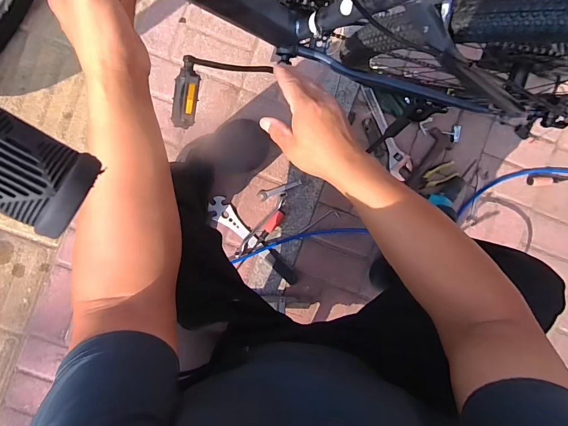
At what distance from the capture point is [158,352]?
0.30 metres

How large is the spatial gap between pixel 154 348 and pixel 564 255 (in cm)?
119.2

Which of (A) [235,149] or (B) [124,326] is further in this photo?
(A) [235,149]

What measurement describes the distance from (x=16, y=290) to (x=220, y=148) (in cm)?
64.5

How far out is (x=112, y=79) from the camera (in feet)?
0.93

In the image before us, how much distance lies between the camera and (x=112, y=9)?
26.6 cm

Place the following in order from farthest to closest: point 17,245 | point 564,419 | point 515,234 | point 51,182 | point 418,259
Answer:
point 515,234 → point 17,245 → point 418,259 → point 564,419 → point 51,182

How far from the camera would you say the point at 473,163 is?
3.298 feet

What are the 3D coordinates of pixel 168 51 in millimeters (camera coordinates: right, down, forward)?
(-300, -418, 848)

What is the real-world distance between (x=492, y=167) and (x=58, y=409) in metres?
1.12

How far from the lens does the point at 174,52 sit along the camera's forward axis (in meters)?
0.85

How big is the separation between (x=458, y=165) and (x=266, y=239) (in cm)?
57.1

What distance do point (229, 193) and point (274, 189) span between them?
0.12 meters

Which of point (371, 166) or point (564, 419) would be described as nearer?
point (564, 419)

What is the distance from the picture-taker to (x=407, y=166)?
96.9cm

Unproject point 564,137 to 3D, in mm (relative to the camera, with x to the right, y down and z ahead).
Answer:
(778, -211, 1033)

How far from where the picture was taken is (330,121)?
0.39m

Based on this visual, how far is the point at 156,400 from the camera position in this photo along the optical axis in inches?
10.88

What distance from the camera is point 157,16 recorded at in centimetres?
83.6

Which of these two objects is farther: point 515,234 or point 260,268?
point 515,234

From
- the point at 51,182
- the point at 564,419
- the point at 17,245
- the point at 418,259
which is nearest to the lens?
the point at 51,182

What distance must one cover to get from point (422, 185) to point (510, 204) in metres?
0.27

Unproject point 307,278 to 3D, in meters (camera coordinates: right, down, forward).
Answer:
(0.062, 0.179, 0.939)
